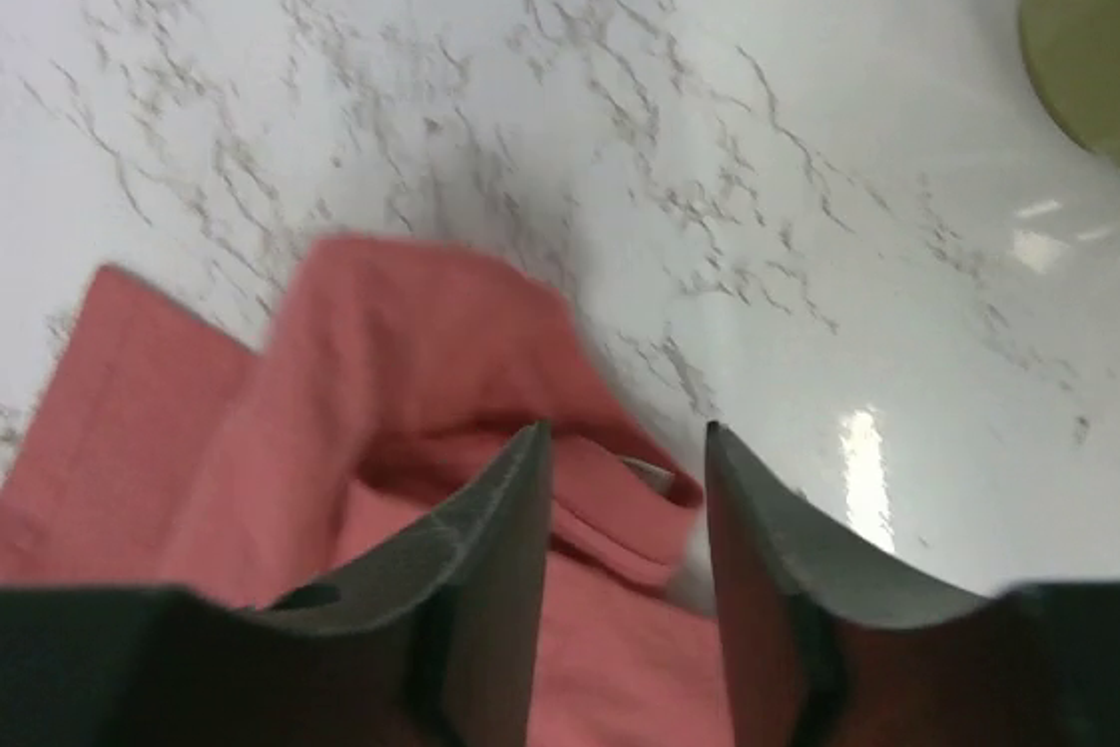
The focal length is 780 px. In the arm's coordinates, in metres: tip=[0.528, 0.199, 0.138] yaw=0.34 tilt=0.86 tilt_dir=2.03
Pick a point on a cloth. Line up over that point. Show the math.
Cloth: at (220, 470)
Spot straight below the gripper: (674, 394)
Gap right in the picture ≈ -0.168 m
Gap up in the picture ≈ -0.030 m
Picture right, in the arm's axes = (cos(yaw), sin(yaw)) = (cos(0.34), sin(0.34)) = (0.943, 0.333)
Picture up, in the arm's axes = (-sin(yaw), cos(yaw)) = (-0.333, 0.943)
Move = gap right * picture right + gap up * picture up = -0.168 * (0.943, 0.333) + (-0.030) * (-0.333, 0.943) = (-0.148, -0.084) m
Target = tip + move = (0.528, 0.199) + (-0.148, -0.084) = (0.380, 0.115) m
Distance to move = sqrt((-0.148)^2 + (-0.084)^2) = 0.170 m
Lined up before the move (within 0.02 m)? 0.170 >= 0.02, so no
